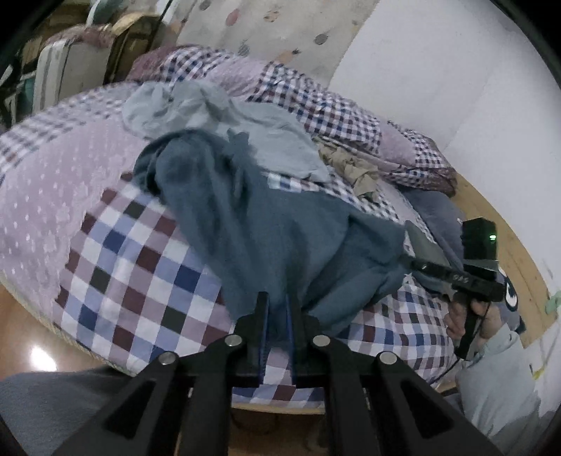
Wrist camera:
Q1. Please report the distance between the lens and the pale blue garment at (224, 116). Answer in a sentence.
A1. It's 56.1cm away.

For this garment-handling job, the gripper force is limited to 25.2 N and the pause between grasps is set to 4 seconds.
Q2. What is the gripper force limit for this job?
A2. The gripper force limit is 25.2 N.

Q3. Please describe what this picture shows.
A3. The picture shows a wide-angle view of a bed with a checked and patterned bedspread, on which several blue and grey garments are spread, with dark gripper jaws at the bottom and a hand holding a black device at the right.

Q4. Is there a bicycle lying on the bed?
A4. No, there is no bicycle on the bed.

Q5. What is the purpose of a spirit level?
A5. A spirit level is used to check whether a surface is perfectly horizontal or vertical.

